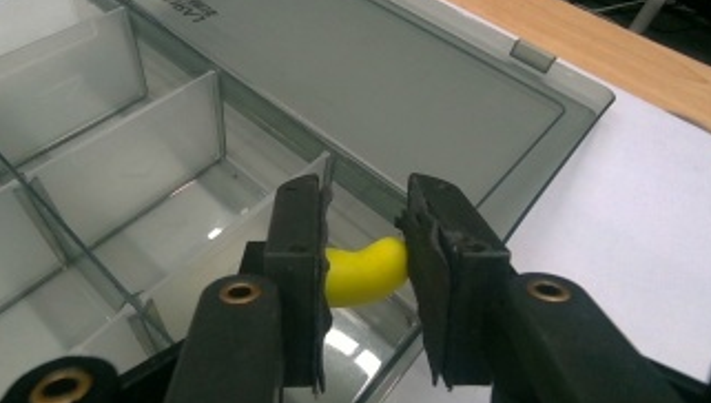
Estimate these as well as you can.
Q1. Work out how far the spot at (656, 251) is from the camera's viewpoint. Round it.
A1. About 18 cm

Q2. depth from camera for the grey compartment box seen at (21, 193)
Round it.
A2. About 12 cm

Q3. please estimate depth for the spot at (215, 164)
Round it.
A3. About 18 cm

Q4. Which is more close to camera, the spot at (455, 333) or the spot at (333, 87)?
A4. The spot at (455, 333)

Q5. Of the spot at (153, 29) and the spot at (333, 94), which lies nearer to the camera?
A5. The spot at (153, 29)

